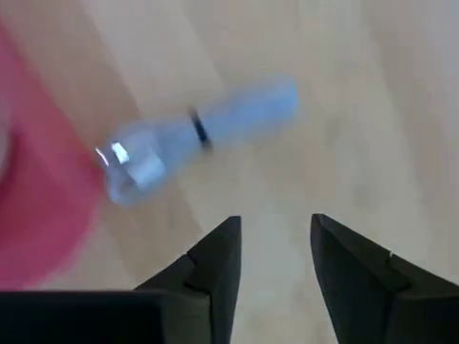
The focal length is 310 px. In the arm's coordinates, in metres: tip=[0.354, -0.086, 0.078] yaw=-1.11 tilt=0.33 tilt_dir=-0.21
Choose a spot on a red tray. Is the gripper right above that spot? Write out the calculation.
Red tray: pixel (43, 205)
Where the gripper would land: (234, 190)
Gap right in the image ≈ -0.103 m
Gap up in the image ≈ -0.005 m
Image right, in the arm's axes = (cos(yaw), sin(yaw)) = (cos(-1.11), sin(-1.11)) = (0.445, -0.896)
Image up, in the arm's axes = (-sin(yaw), cos(yaw)) = (0.896, 0.445)
Move = gap right × image right + gap up × image up = -0.103 × (0.445, -0.896) + (-0.005) × (0.896, 0.445) = (-0.050, 0.090) m
Goal = tip + move = (0.354, -0.086) + (-0.050, 0.090) = (0.304, 0.004) m
Length of the move = √((-0.050)² + 0.090²) = 0.103 m
Lined up (within 0.02 m)? 0.103 ≥ 0.02, so no
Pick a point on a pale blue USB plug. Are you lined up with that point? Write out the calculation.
Pale blue USB plug: pixel (196, 134)
Where the gripper would land: (234, 190)
Gap right in the image ≈ -0.022 m
Gap up in the image ≈ 0.034 m
Image right, in the arm's axes = (cos(yaw), sin(yaw)) = (cos(-1.11), sin(-1.11)) = (0.445, -0.896)
Image up, in the arm's axes = (-sin(yaw), cos(yaw)) = (0.896, 0.445)
Move = gap right × image right + gap up × image up = -0.022 × (0.445, -0.896) + 0.034 × (0.896, 0.445) = (0.021, 0.035) m
Goal = tip + move = (0.354, -0.086) + (0.021, 0.035) = (0.375, -0.051) m
Length of the move = √(0.021² + 0.035²) = 0.041 m
Lined up (within 0.02 m)? 0.041 ≥ 0.02, so no
